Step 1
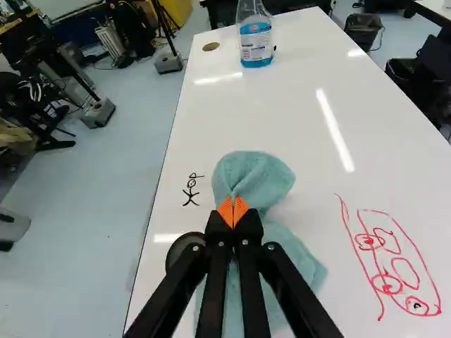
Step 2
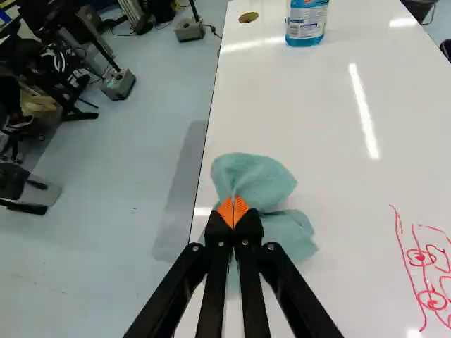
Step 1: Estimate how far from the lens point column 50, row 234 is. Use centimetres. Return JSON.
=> {"value_cm": 129.9}
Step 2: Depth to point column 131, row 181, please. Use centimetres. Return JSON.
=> {"value_cm": 141.3}
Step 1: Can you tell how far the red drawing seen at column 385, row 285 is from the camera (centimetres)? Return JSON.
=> {"value_cm": 20.9}
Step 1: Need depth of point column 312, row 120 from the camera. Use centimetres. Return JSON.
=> {"value_cm": 38.7}
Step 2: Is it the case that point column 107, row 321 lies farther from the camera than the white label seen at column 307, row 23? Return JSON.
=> {"value": true}
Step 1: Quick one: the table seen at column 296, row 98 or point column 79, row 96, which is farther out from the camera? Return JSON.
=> {"value": "point column 79, row 96"}
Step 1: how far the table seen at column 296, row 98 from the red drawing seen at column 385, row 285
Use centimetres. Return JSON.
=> {"value_cm": 41.6}
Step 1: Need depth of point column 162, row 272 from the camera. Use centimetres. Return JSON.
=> {"value_cm": 26.5}
